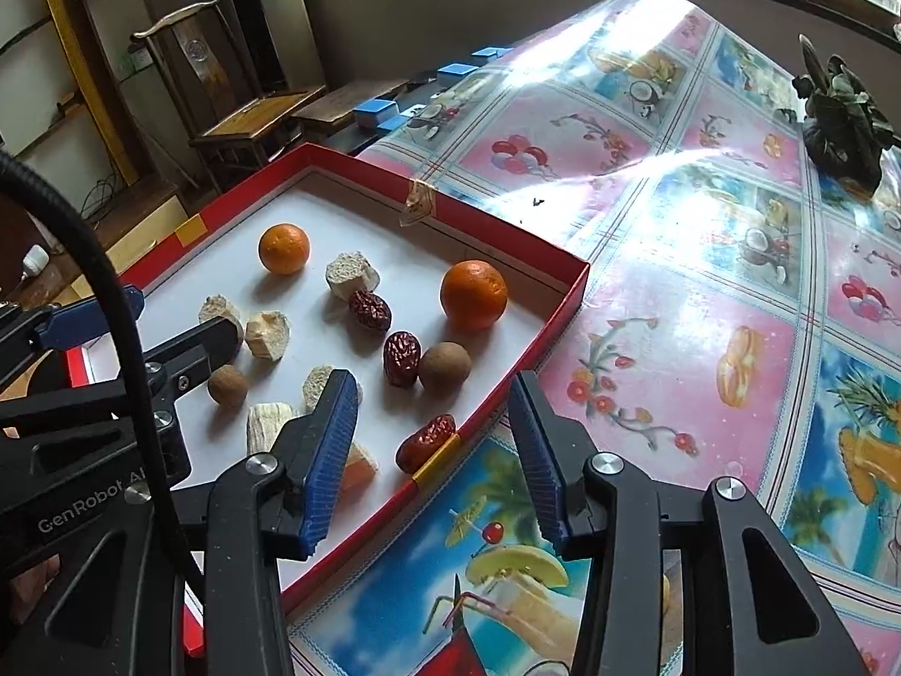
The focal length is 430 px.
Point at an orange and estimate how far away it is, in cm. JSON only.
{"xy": [475, 291], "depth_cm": 20.5}
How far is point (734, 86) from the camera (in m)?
0.356
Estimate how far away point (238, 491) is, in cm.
6.8
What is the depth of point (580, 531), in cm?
6.3
